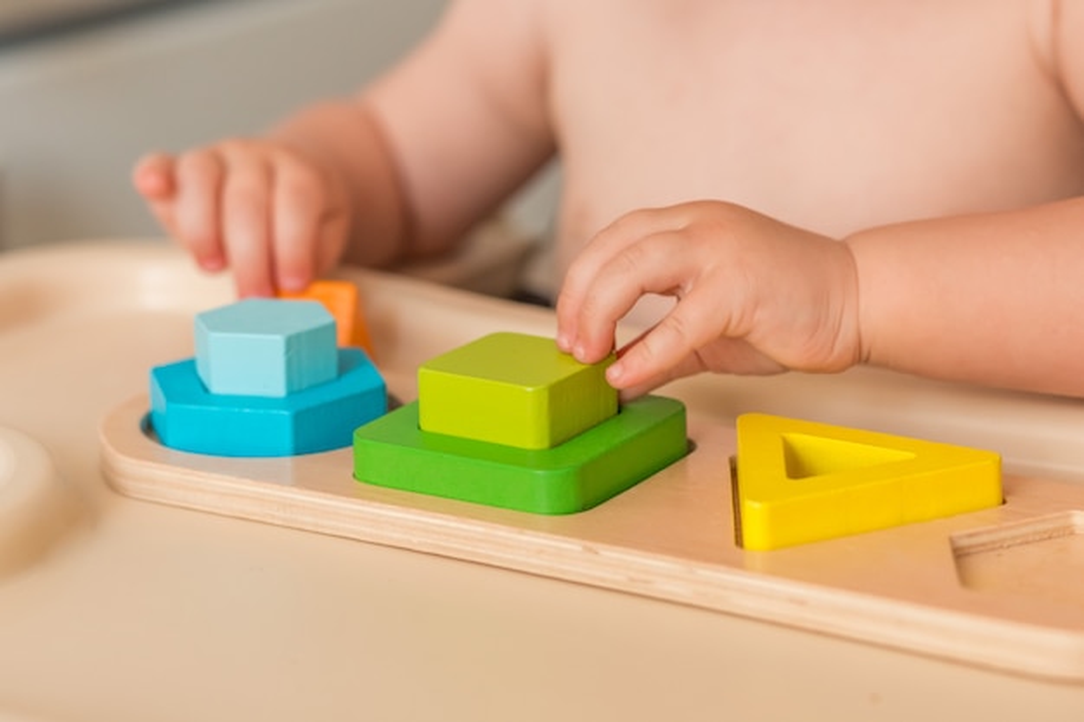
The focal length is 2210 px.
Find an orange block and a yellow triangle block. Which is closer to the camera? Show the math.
Orange block: at (340, 310), depth ~ 66.3 cm
Yellow triangle block: at (849, 480), depth ~ 52.1 cm
Depths: 52.1 < 66.3
Closer to the camera: yellow triangle block
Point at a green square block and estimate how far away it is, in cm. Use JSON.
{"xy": [523, 466], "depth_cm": 52.6}
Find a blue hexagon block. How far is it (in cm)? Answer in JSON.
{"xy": [265, 414], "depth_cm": 56.6}
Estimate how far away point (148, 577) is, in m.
0.52
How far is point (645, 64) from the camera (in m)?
0.78
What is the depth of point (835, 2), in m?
0.73
